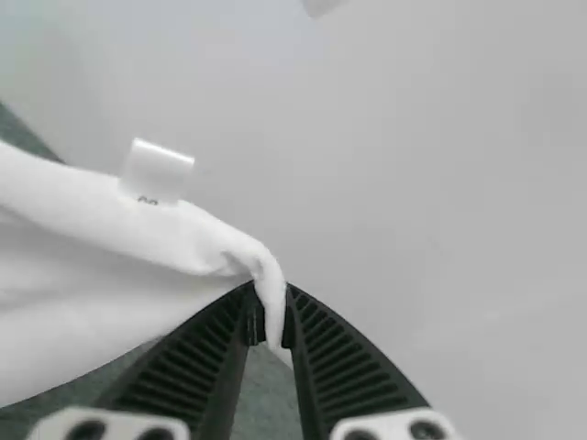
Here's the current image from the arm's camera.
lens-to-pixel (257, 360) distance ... 24.8 inches
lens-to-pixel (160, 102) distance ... 18.7 inches
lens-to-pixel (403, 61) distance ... 16.7 inches
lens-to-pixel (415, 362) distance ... 23.9 inches
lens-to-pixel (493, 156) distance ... 18.0 inches
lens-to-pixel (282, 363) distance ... 26.8 inches
